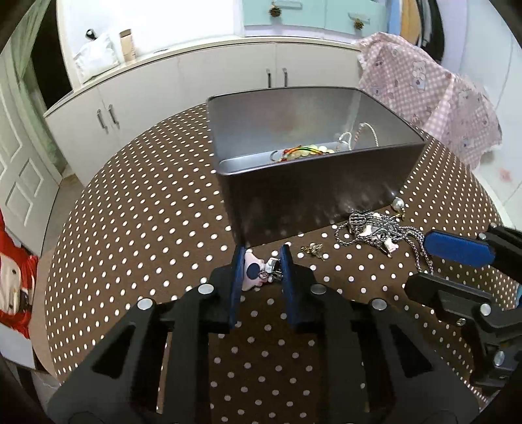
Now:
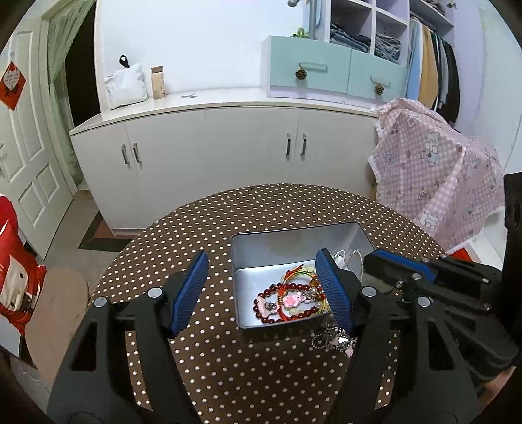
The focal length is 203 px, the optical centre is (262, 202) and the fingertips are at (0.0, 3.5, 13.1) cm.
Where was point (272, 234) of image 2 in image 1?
[255, 97]
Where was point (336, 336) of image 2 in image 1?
[368, 224]
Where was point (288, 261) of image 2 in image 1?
[283, 145]
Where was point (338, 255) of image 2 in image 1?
[342, 140]
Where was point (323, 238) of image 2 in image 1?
[320, 114]
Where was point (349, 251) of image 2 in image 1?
[354, 131]
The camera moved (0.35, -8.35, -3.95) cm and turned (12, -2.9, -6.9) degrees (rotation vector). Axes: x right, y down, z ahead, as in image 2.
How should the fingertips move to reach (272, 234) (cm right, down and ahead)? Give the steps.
Match in image 1: (255, 97)
Lens distortion: too large to triangulate
Estimated depth: about 19.8 cm
Right of the camera = (x - centre x) * depth / focal length = (272 - 262) * 19.8 / 203 = 1.0 cm
Down from the camera = (y - centre y) * depth / focal length = (234 - 202) * 19.8 / 203 = 3.1 cm
From the fingertips = (right, down, depth) - fingertips = (1.0, 3.1, 19.8) - (0.0, 3.5, 13.1) = (1.0, -0.4, 6.7) cm
Between the fingers? no
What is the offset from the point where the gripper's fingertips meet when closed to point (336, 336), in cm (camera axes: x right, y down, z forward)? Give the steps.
Match in image 1: (368, 224)
Lens distortion: too large to triangulate
Estimated depth: about 16.5 cm
Right of the camera: about 7.7 cm
Down from the camera: about 13.9 cm
From the fingertips = (right, down, depth) - fingertips = (7.7, 13.9, 16.5) - (0.0, 3.5, 13.1) = (7.7, 10.4, 3.4) cm
Between the fingers? no
